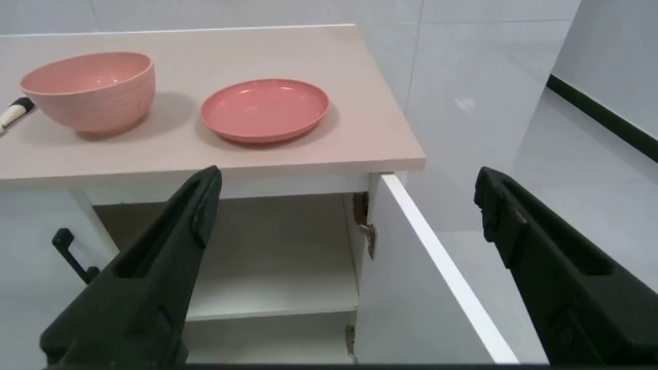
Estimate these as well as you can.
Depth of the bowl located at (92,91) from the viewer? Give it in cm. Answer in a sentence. Along the camera's viewing axis, the bowl located at (92,91) is 36.0 centimeters out.
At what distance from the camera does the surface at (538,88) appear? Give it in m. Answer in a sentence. The surface at (538,88) appears at a camera distance of 0.988 meters.
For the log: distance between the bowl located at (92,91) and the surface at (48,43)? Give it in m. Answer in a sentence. The estimated distance from the surface at (48,43) to the bowl located at (92,91) is 0.588 meters.
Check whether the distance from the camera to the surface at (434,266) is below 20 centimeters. nope
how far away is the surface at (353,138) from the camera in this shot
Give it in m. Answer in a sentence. The surface at (353,138) sits 0.401 meters from the camera.
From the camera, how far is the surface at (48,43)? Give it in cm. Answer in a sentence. Along the camera's viewing axis, the surface at (48,43) is 75.6 centimeters out.
